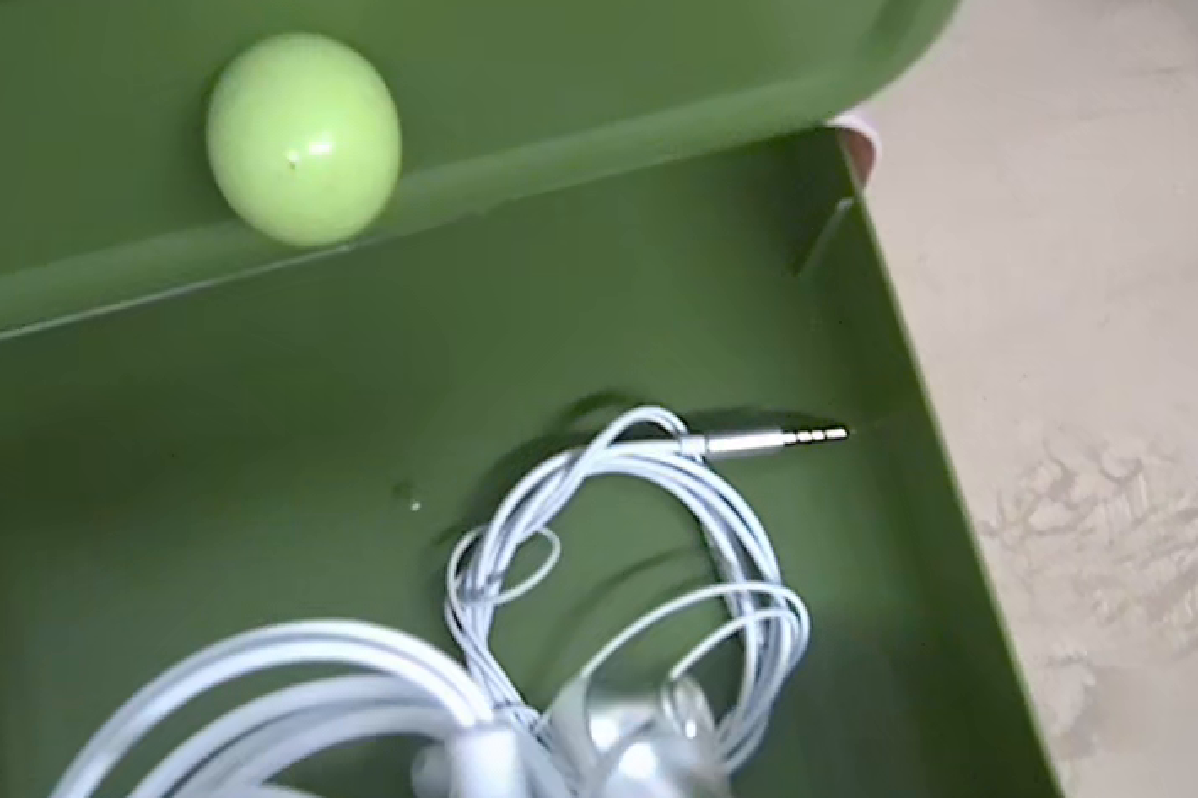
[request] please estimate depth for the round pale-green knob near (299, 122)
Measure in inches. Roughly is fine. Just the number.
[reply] 5
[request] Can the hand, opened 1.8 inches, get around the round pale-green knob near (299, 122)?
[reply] yes
